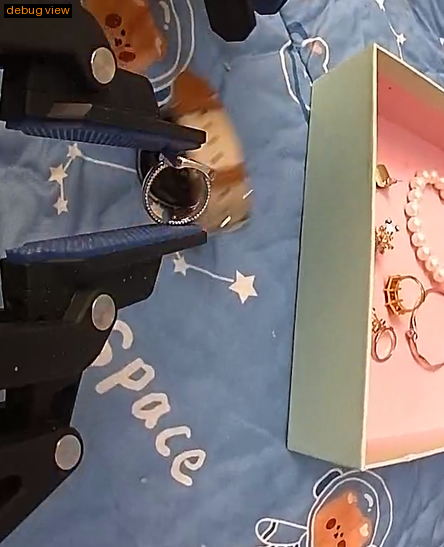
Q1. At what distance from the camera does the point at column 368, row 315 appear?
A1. 17.9 cm

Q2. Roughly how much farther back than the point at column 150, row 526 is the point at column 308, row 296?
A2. 4.2 cm

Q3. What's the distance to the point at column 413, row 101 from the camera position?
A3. 24.2 cm

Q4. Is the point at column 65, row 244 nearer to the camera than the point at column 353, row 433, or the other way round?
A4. the point at column 65, row 244

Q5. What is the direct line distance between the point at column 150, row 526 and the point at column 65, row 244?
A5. 13.9 cm

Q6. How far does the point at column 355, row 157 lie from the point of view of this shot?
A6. 20.0 cm

